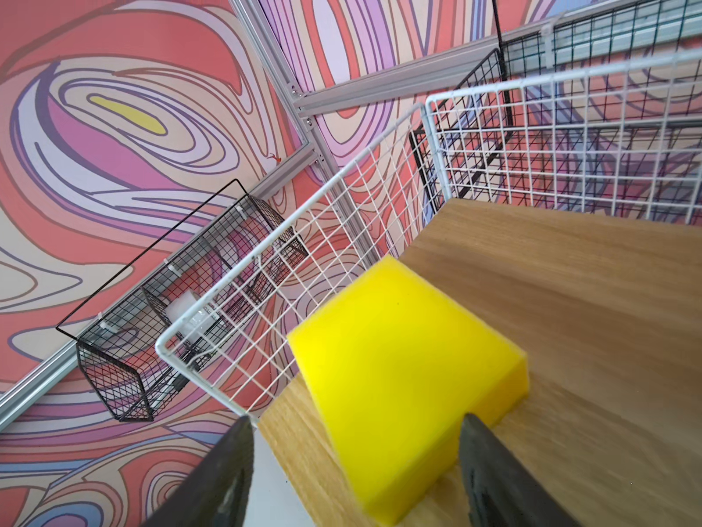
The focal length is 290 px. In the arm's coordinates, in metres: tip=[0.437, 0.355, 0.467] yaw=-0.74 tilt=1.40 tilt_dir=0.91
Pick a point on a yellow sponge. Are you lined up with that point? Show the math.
Yellow sponge: at (394, 365)
Where the gripper would land if lowered straight down: (361, 447)
Offset right in the image ≈ 0.015 m
Offset up in the image ≈ 0.025 m
Image right, in the arm's axes = (cos(yaw), sin(yaw)) = (cos(-0.74), sin(-0.74)) = (0.738, -0.674)
Image up, in the arm's axes = (-sin(yaw), cos(yaw)) = (0.674, 0.738)
Move = offset right × image right + offset up × image up = 0.015 × (0.738, -0.674) + 0.025 × (0.674, 0.738) = (0.028, 0.008) m
Goal = tip + move = (0.437, 0.355) + (0.028, 0.008) = (0.465, 0.363) m
Distance to move = √(0.028² + 0.008²) = 0.029 m
Lined up (within 0.02 m)? 0.029 ≥ 0.02, so no
